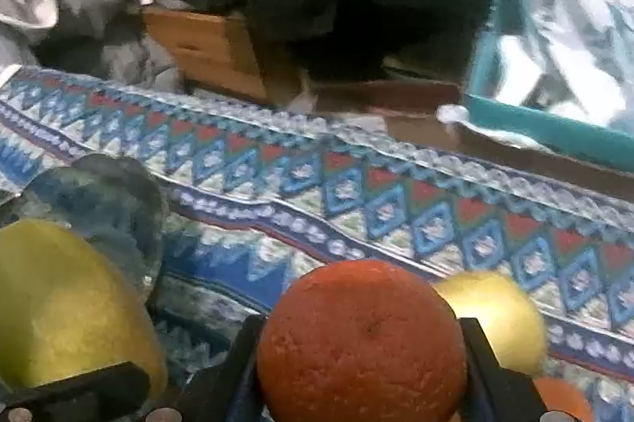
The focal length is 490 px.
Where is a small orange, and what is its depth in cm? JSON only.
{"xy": [361, 351], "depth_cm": 9.1}
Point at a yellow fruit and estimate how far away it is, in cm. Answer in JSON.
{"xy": [55, 312], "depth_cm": 12.6}
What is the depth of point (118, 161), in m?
0.37
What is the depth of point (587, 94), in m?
0.45
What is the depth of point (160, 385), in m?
0.15
